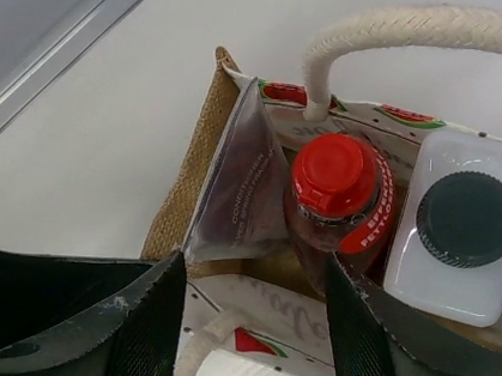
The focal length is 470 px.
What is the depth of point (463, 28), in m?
0.102
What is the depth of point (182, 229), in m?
0.228
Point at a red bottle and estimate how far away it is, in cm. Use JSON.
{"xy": [340, 194], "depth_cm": 15.5}
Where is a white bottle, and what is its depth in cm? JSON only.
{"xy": [454, 246], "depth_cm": 16.7}
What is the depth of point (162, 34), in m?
0.419
